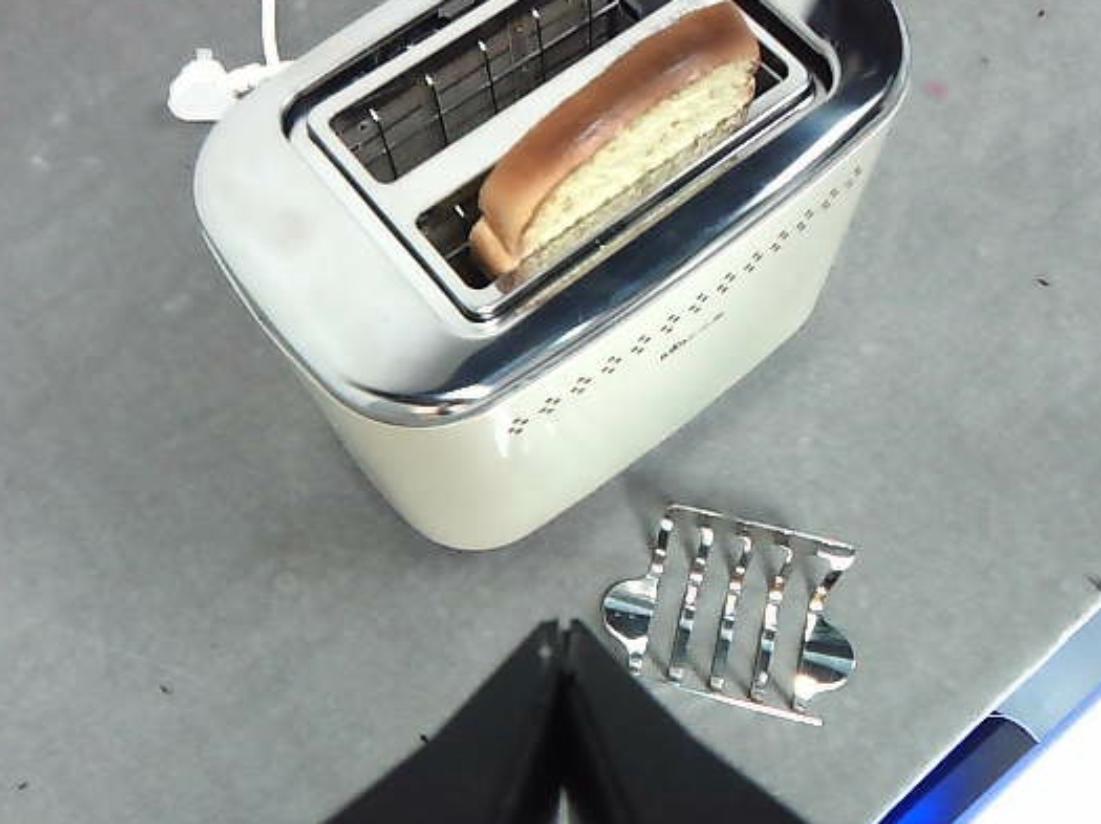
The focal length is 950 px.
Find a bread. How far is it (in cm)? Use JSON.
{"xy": [674, 95], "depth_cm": 28.9}
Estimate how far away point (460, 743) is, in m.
0.094
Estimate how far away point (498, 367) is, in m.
0.292
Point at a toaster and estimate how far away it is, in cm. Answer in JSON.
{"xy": [487, 399], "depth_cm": 29.4}
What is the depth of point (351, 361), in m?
0.295
